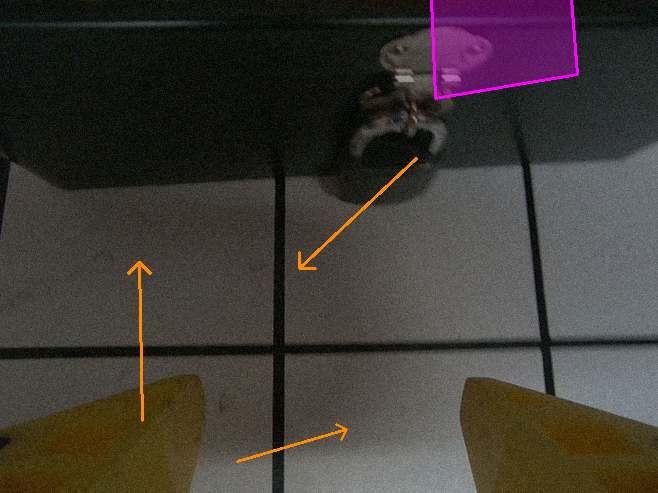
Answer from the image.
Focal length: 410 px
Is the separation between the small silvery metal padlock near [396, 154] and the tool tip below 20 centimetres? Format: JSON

{"value": true}

